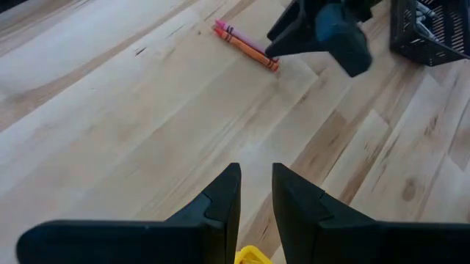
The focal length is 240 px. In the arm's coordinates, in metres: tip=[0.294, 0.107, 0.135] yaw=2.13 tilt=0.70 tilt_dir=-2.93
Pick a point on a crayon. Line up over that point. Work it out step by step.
Crayon: pixel (250, 51)
Spot straight below the gripper: (207, 193)
Error right in the picture ≈ 0.045 m
Error up in the picture ≈ 0.170 m
Picture right, in the arm's axes = (cos(yaw), sin(yaw)) = (cos(2.13), sin(2.13)) = (-0.531, 0.848)
Picture up, in the arm's axes = (-sin(yaw), cos(yaw)) = (-0.848, -0.531)
Move = error right · picture right + error up · picture up = 0.045 · (-0.531, 0.848) + 0.170 · (-0.848, -0.531) = (-0.168, -0.052) m
Target = tip + move = (0.294, 0.107) + (-0.168, -0.052) = (0.126, 0.055) m
Length of the move = √((-0.168)² + (-0.052)²) = 0.176 m
Lined up before the move (within 0.02 m)? 0.176 ≥ 0.02, so no
